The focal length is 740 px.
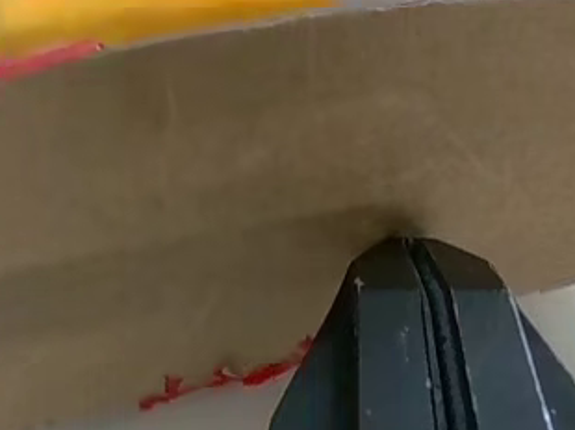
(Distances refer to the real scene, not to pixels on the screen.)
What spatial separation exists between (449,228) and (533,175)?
0.043 feet

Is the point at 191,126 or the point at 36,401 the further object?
the point at 36,401

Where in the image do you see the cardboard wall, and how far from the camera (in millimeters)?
(232, 123), 72 millimeters

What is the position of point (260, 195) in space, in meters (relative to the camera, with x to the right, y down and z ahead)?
(-0.003, -0.002, 0.082)

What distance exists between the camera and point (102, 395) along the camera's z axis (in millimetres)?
111

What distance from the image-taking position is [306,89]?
72mm

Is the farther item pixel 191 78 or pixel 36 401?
pixel 36 401

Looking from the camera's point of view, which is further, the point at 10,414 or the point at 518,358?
the point at 10,414

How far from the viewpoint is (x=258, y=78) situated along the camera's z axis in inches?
2.70

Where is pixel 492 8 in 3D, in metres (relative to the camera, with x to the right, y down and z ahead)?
(0.020, -0.020, 0.071)

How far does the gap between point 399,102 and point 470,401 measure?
3.2cm

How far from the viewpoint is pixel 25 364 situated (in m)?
0.100

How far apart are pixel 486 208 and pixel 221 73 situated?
4.5 cm

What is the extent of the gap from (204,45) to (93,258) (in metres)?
0.031

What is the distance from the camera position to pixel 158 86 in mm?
66

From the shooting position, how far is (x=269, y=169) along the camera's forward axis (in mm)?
79

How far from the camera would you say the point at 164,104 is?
0.068 metres

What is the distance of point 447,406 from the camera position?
63mm
